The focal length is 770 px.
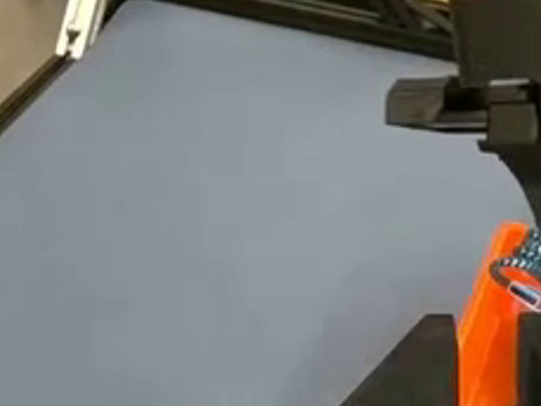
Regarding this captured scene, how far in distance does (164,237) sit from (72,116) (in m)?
0.132

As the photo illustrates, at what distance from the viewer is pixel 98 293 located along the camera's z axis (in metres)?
0.414

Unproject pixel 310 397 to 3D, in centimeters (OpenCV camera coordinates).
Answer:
(2.0, 9.2, 36.3)

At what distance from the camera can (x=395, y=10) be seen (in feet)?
2.023

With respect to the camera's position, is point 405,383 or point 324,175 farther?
point 324,175

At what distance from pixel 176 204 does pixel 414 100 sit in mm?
196

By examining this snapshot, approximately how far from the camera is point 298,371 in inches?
14.80

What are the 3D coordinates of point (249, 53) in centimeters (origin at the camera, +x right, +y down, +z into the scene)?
(-1.3, -11.4, 60.4)

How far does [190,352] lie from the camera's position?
386mm

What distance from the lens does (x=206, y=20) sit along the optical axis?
63.9 centimetres

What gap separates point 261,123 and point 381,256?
0.144 meters

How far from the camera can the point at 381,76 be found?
0.588 m

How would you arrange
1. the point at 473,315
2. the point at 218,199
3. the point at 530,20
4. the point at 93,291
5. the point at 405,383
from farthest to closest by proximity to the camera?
the point at 218,199 → the point at 93,291 → the point at 473,315 → the point at 530,20 → the point at 405,383

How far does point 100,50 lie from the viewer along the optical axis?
597 mm

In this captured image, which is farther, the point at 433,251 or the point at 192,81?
the point at 192,81

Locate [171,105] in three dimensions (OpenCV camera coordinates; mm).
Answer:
(-63, -66, 547)

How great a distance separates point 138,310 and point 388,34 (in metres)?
0.330

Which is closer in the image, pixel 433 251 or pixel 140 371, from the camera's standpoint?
pixel 140 371

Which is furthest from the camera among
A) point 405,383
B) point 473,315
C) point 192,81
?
point 192,81

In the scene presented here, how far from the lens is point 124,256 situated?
1.429ft

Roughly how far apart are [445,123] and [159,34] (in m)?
0.361

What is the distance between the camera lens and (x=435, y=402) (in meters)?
0.075
